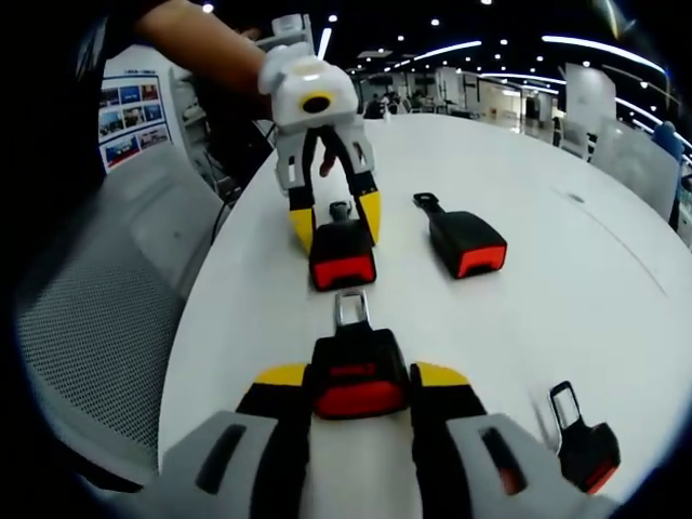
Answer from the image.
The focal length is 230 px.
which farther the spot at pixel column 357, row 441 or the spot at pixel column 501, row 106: The spot at pixel column 501, row 106
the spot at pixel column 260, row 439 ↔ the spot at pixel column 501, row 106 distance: 6.661 metres
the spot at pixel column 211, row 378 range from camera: 0.129 metres
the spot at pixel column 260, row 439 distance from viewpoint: 0.048 metres
